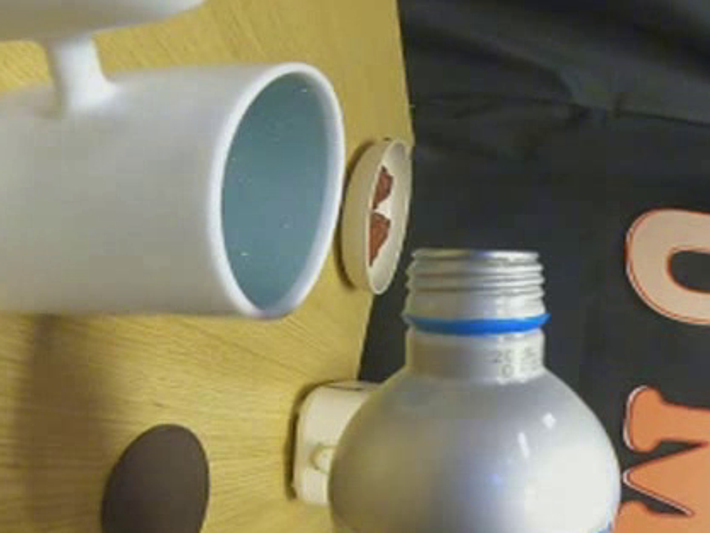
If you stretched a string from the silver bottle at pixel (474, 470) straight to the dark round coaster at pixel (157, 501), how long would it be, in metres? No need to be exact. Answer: around 0.23 m
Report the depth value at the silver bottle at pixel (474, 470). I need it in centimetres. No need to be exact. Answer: around 9 cm
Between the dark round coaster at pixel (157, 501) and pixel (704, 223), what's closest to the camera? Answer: the dark round coaster at pixel (157, 501)
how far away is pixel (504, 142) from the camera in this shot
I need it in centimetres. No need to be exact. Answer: around 89 cm
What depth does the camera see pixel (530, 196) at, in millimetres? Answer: around 871 mm
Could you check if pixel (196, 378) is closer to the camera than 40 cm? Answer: yes
